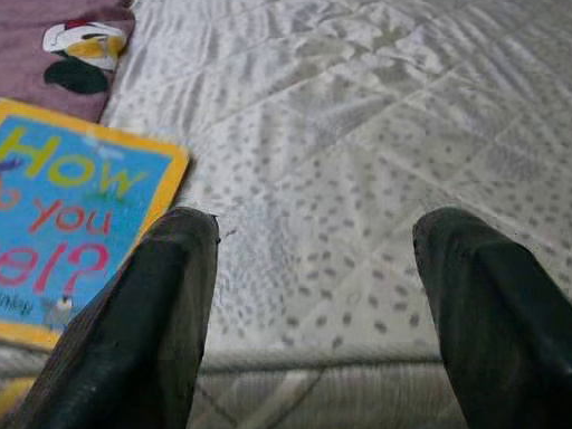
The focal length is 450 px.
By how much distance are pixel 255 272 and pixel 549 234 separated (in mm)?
220

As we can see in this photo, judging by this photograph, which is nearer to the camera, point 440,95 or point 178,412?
point 178,412

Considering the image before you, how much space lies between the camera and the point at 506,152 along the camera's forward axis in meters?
0.410

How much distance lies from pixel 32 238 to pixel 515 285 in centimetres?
29.8

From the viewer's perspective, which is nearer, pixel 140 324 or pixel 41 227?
pixel 140 324

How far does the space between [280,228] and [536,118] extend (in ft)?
1.002

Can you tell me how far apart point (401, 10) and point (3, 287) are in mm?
615

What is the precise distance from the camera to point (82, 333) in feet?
0.205

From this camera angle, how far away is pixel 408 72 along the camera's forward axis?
1.678 feet

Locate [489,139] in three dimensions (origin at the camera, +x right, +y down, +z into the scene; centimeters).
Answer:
(19.0, -7.0, 42.3)

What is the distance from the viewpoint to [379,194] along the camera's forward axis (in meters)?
0.359

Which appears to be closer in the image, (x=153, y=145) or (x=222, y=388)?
(x=222, y=388)

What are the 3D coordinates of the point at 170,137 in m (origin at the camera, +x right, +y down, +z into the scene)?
(-0.103, -0.068, 0.402)

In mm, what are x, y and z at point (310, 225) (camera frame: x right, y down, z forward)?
(17, 8, 331)

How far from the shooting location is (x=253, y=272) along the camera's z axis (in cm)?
29.9

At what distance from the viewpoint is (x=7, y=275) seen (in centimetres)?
27.2

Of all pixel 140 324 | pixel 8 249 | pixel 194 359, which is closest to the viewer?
pixel 140 324

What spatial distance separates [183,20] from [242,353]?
47.7 centimetres

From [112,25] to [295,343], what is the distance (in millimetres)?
436

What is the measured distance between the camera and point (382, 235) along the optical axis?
1.074ft

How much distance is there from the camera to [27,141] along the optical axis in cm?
34.6

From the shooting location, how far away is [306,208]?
1.127 feet

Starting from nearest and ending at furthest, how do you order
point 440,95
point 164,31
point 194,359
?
1. point 194,359
2. point 440,95
3. point 164,31
